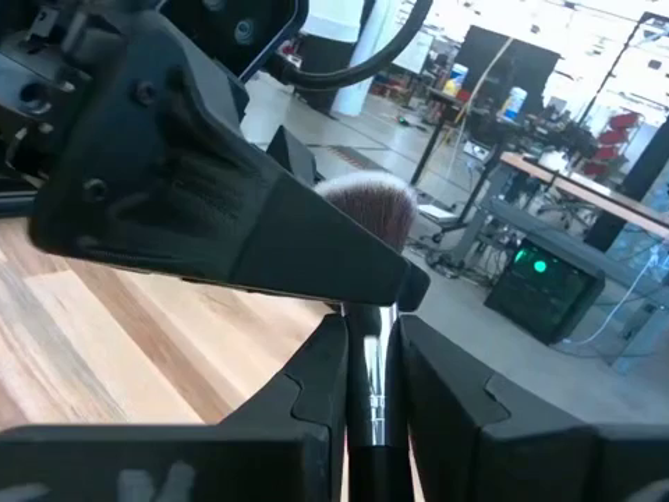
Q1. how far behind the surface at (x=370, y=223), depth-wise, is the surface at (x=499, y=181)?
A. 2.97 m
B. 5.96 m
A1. A

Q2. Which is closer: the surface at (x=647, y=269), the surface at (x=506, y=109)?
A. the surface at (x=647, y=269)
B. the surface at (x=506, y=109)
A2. A

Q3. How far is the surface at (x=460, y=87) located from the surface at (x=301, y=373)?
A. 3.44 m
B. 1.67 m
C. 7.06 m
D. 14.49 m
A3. A

